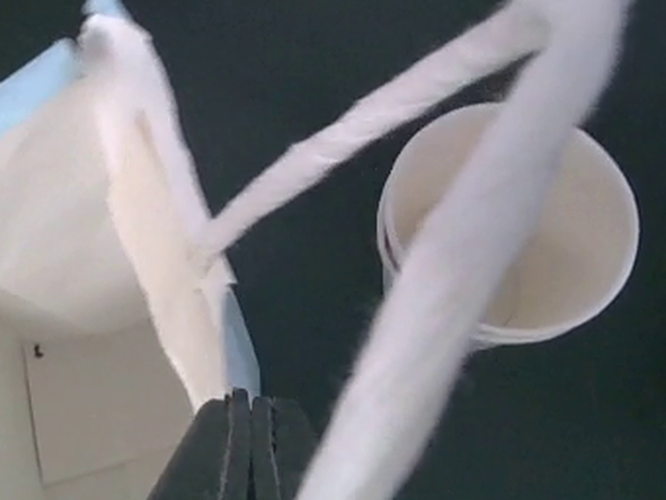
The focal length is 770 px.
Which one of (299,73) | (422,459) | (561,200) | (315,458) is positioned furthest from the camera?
(299,73)

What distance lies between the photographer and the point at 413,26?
1.468ft

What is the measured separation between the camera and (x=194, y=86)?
0.431 metres

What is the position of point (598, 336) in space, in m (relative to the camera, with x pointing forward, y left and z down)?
(0.400, -0.128, 0.041)

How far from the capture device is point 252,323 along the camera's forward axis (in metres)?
0.393

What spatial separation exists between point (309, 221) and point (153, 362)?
0.365 feet

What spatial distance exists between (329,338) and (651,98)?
22.3cm

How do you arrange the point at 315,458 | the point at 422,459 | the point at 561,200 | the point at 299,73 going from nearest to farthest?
the point at 315,458
the point at 561,200
the point at 422,459
the point at 299,73

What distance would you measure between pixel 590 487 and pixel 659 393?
5.7 cm

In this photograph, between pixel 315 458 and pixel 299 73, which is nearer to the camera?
pixel 315 458

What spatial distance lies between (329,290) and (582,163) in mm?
151

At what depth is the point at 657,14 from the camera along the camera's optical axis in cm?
45.6

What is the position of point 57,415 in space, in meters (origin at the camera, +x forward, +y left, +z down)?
(0.334, 0.122, 0.073)

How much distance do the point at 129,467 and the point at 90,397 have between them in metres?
0.036

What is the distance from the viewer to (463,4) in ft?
1.487

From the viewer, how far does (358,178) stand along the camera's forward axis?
0.419m

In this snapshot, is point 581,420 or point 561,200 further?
point 581,420

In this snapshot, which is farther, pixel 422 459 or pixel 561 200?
pixel 422 459

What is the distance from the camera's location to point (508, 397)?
1.277ft

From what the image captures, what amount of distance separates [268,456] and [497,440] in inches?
12.60

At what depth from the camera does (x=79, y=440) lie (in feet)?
1.111

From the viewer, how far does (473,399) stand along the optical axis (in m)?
0.389

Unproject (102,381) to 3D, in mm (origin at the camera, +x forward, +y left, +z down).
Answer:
(349, 106, 61)
